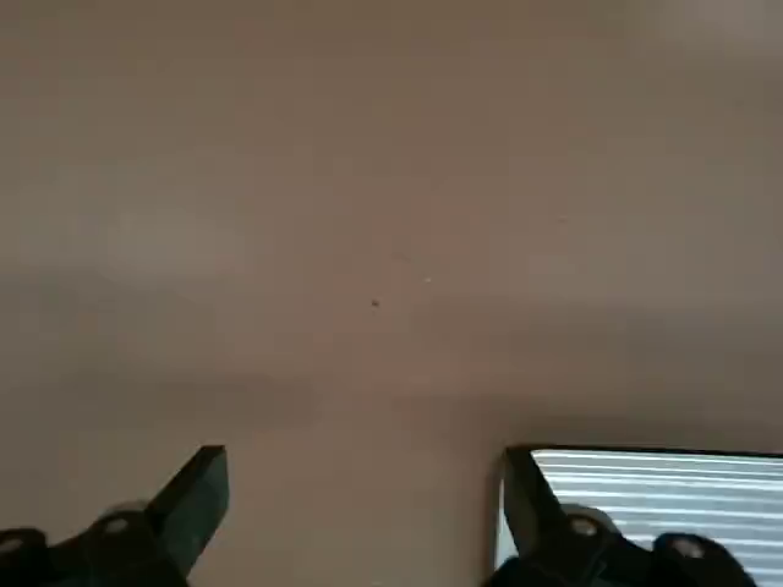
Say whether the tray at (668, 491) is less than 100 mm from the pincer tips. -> Nope
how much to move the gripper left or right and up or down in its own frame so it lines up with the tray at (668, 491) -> 197 mm to the right and 104 mm down
